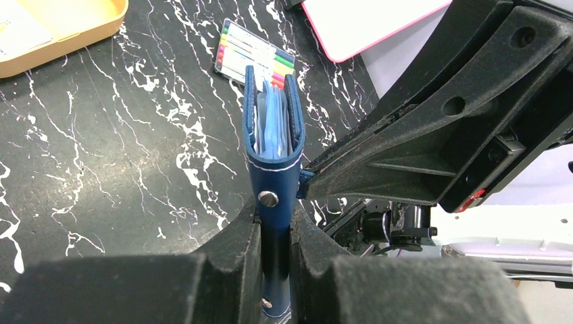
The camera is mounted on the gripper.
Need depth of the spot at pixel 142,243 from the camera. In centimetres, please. 34.5 cm
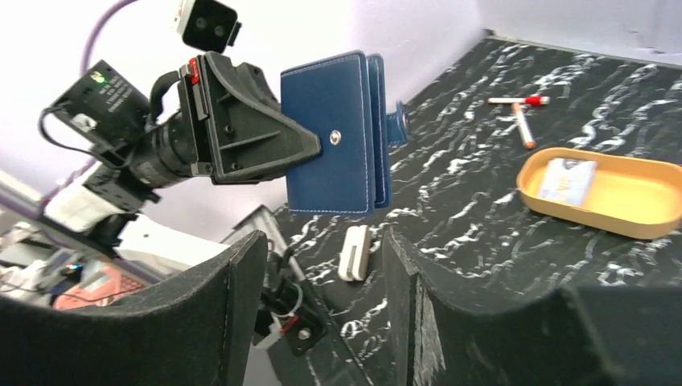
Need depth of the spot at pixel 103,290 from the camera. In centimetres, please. 84.6 cm
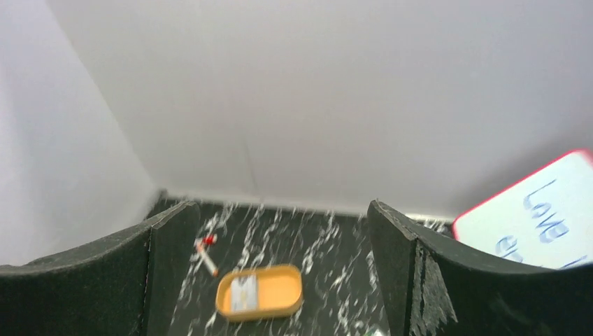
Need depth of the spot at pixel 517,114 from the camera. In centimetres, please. 60.1 cm
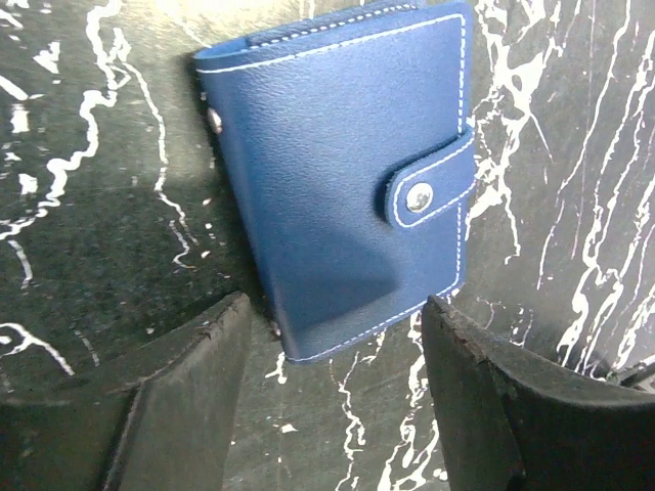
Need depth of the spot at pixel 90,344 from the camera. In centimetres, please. 13.0 cm
